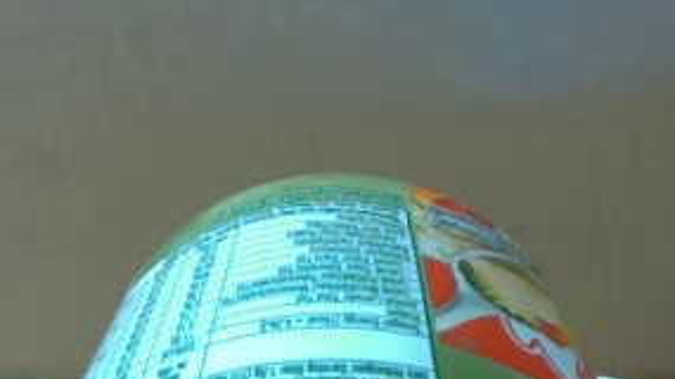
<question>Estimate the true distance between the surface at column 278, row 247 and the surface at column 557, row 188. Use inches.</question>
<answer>Looks like 6.0 inches.</answer>
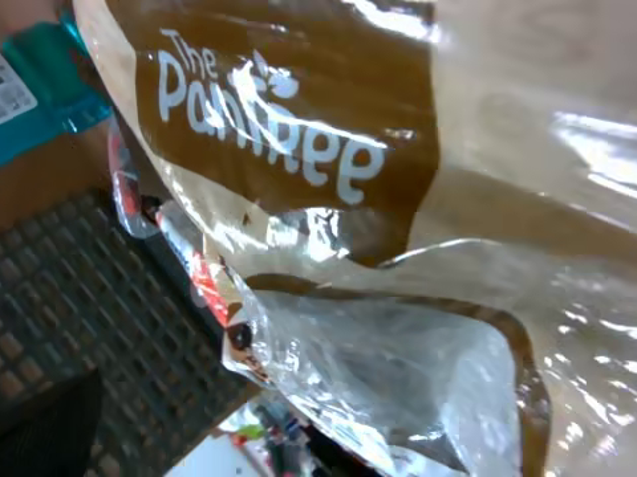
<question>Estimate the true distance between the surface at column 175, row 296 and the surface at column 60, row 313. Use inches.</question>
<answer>Looks like 5.2 inches.</answer>
